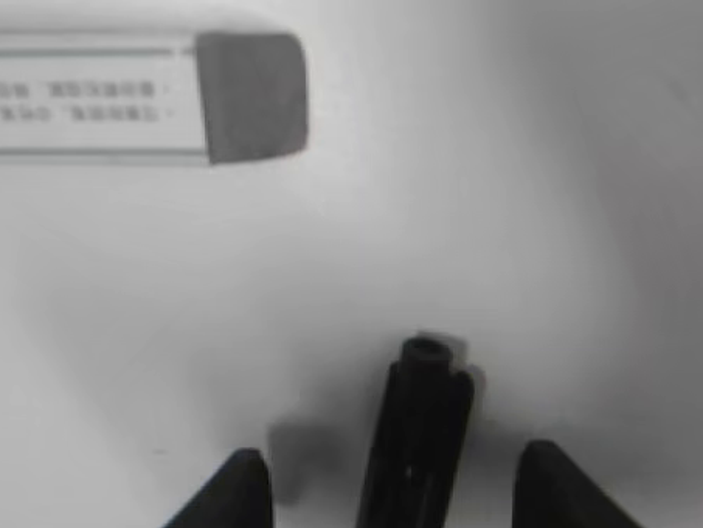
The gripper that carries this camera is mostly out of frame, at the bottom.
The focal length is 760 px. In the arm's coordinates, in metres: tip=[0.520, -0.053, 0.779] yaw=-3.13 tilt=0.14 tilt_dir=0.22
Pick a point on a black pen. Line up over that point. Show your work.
Black pen: at (424, 412)
Where the gripper would land: (394, 504)
Gap right in the image ~ 0.005 m
Gap up in the image ~ 0.020 m
Image right, in the arm's axes = (cos(yaw), sin(yaw)) = (cos(-3.13), sin(-3.13)) = (-1.000, -0.012)
Image up, in the arm's axes = (-sin(yaw), cos(yaw)) = (0.012, -1.000)
Move = gap right * image right + gap up * image up = 0.005 * (-1.000, -0.012) + 0.020 * (0.012, -1.000) = (-0.005, -0.020) m
Goal = tip + move = (0.520, -0.053) + (-0.005, -0.020) = (0.515, -0.073) m
Length of the move = sqrt((-0.005)**2 + (-0.020)**2) = 0.021 m
Lined up already (within 0.02 m)? 0.021 >= 0.02, so no
